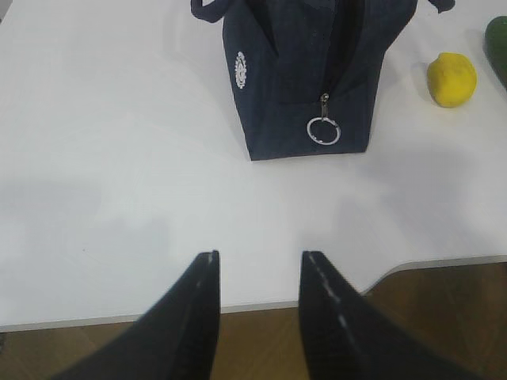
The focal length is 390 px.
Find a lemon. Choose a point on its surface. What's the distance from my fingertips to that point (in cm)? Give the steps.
Where the fingertips would meet: at (262, 292), depth ≈ 12.0 cm
Lemon: at (451, 74), depth ≈ 43.1 cm
Forward = object depth - fingertip depth = 43.1 - 12.0 = 31.1 cm
Right of the fingertips ≈ 21.5 cm
Down from the fingertips ≈ -14.7 cm
Straight-line distance = √(forward² + right² + down²) = √(31.1² + 21.5² + (-14.7)²) = 40.6 cm
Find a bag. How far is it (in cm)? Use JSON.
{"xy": [305, 58], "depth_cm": 30.8}
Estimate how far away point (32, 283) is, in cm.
33.7
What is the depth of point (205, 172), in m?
0.40
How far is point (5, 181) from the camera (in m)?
0.40
